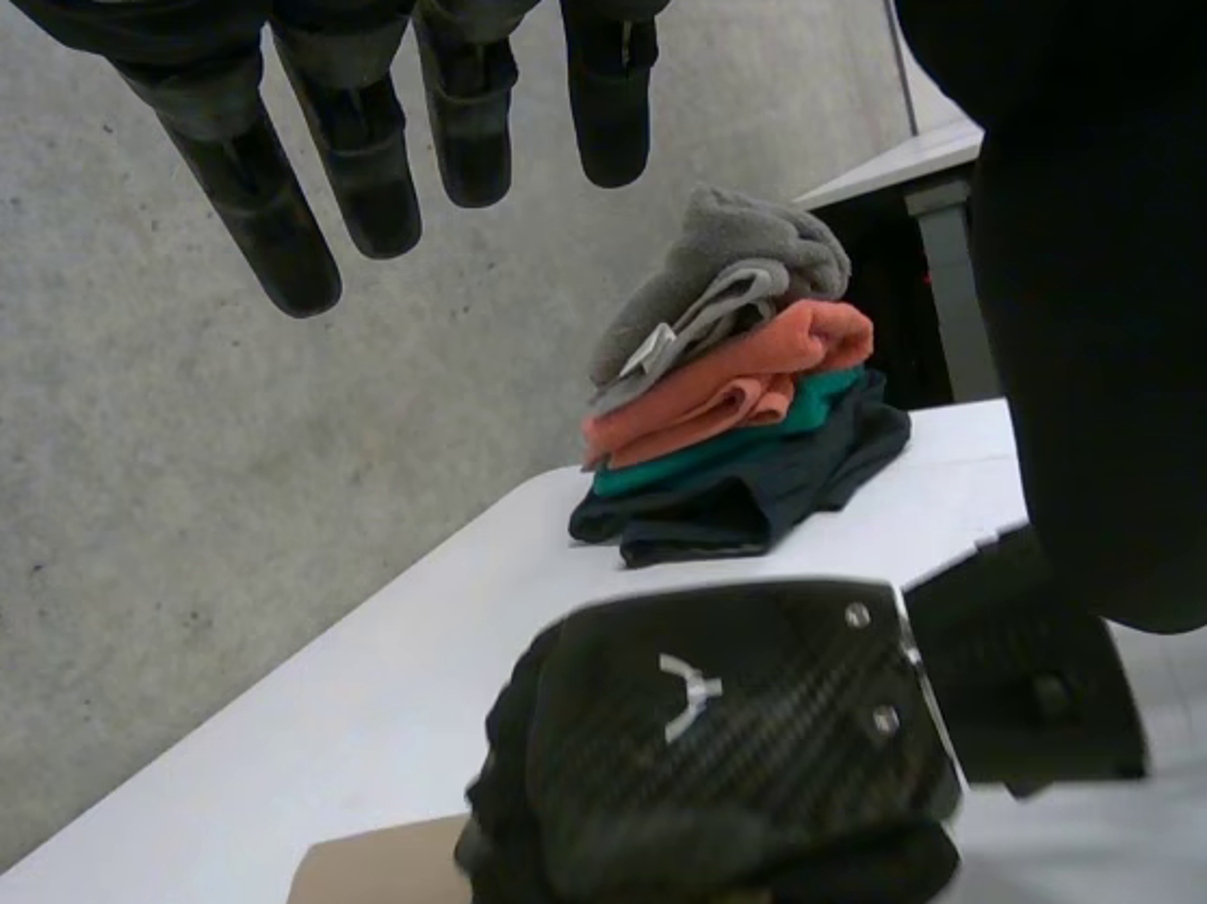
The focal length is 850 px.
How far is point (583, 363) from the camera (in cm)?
113.7
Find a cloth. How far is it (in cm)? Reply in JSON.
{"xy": [735, 386], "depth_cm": 61.1}
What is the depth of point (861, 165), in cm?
209.0
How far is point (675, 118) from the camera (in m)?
1.393
